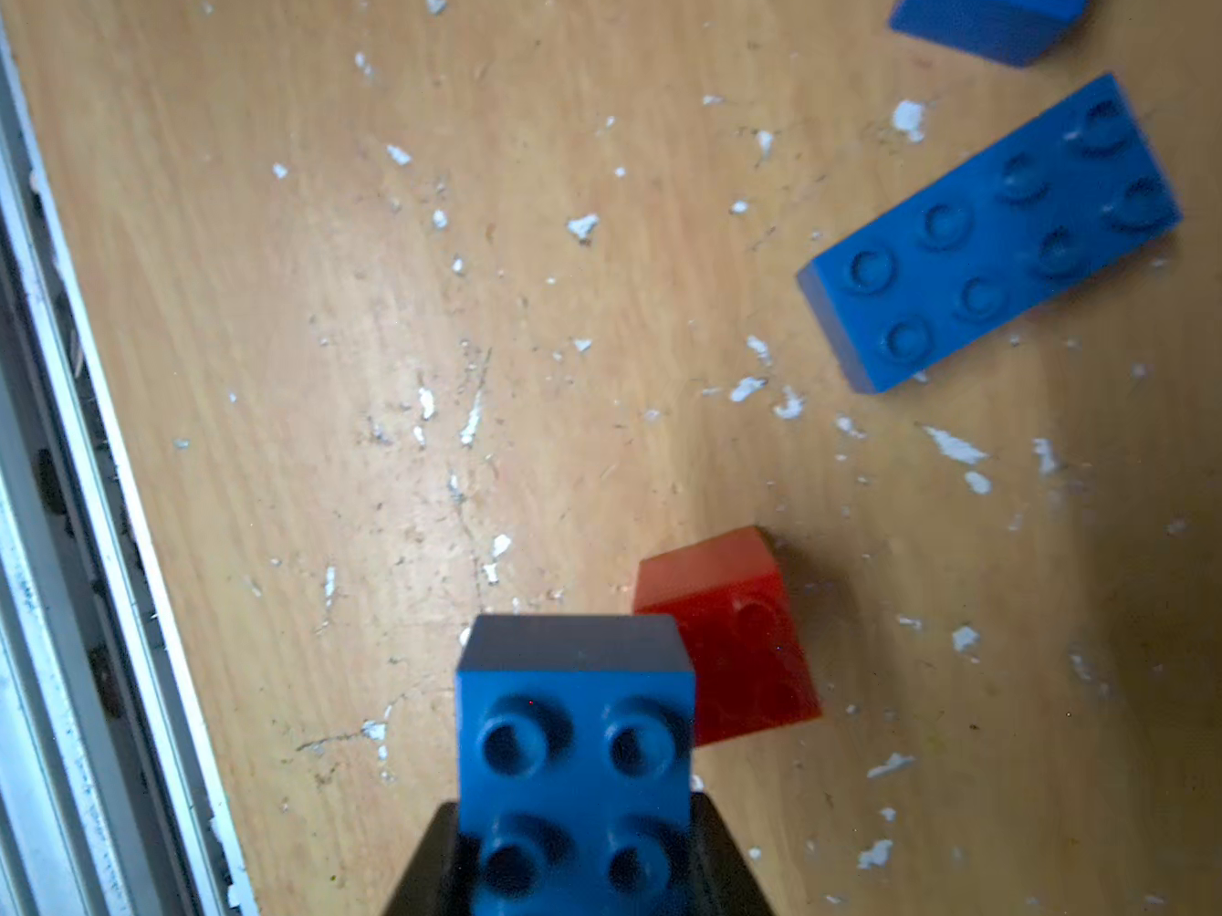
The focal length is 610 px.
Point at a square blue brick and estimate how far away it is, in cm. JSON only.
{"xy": [1049, 204], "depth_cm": 12.5}
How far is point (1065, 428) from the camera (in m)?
0.146
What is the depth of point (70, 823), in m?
0.215
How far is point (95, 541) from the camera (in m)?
0.222
